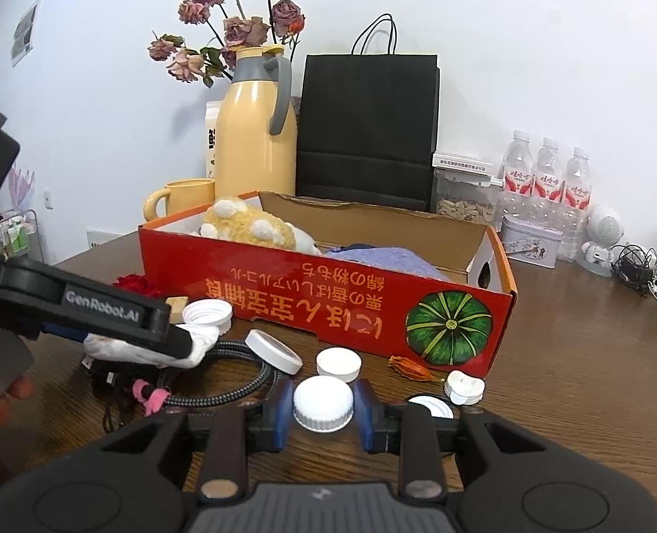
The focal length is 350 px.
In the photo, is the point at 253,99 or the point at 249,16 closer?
the point at 253,99

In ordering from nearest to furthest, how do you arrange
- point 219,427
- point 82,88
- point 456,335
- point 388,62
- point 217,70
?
point 219,427 < point 456,335 < point 388,62 < point 217,70 < point 82,88

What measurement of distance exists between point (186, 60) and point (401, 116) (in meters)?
0.406

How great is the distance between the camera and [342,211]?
462mm

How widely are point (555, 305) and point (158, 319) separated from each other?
1.406ft

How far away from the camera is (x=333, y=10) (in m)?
0.618

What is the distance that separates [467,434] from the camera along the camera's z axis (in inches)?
3.01

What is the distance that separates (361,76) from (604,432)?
62.0cm

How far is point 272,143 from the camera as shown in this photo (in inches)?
20.33

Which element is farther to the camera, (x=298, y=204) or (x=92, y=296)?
(x=298, y=204)

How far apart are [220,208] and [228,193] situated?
234 millimetres

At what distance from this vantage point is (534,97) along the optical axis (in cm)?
53.9

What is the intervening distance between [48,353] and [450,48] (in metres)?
0.785

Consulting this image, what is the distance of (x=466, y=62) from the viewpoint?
1.863 ft

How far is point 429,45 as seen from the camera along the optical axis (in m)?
0.582

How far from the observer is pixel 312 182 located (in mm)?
648

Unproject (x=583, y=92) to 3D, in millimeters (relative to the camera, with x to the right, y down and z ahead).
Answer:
(503, -367, 489)

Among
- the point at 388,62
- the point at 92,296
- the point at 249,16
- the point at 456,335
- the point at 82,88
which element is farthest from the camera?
the point at 82,88

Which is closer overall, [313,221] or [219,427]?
[219,427]

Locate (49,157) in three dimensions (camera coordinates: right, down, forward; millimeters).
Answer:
(-1247, -540, 1138)

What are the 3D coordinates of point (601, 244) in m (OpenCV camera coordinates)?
(0.530, -0.061, 0.522)

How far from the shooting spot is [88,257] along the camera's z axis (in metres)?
0.427

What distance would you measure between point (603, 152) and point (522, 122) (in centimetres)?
18.5
